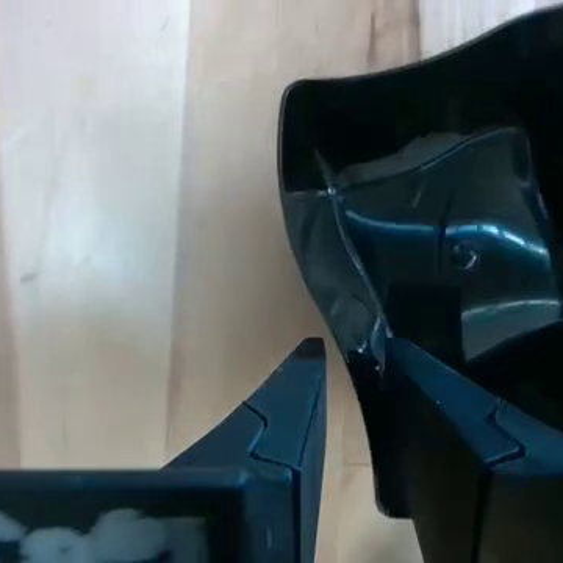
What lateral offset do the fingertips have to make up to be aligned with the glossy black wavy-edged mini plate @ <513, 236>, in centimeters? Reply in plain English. In the left-right direction, the glossy black wavy-edged mini plate @ <513, 236> is displaced from the claw by 3.4 cm to the right.
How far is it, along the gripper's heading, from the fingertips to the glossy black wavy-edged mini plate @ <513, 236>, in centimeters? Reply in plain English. In the gripper's forward direction, the gap from the tips to the glossy black wavy-edged mini plate @ <513, 236> measures 1.7 cm.
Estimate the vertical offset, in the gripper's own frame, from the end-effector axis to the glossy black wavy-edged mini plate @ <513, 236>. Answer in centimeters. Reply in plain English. The TCP, moving up or down in the tool frame to center on the glossy black wavy-edged mini plate @ <513, 236>, needs to go 2.4 cm up.
